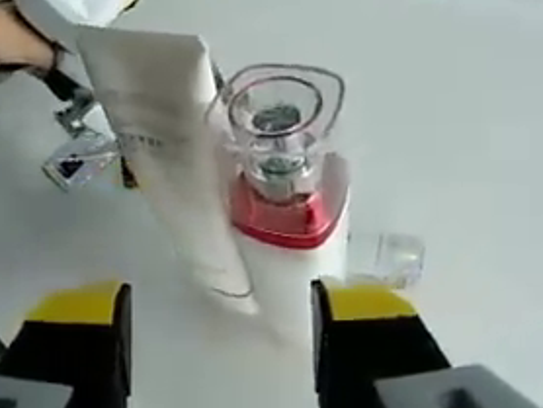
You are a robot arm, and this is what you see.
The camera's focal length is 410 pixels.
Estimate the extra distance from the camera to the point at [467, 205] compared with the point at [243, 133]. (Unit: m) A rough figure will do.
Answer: 0.16 m
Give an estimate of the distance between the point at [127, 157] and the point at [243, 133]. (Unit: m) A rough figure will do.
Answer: 0.07 m
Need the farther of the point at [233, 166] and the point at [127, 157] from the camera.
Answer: the point at [127, 157]
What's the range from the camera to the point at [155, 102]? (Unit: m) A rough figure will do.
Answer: 0.13 m
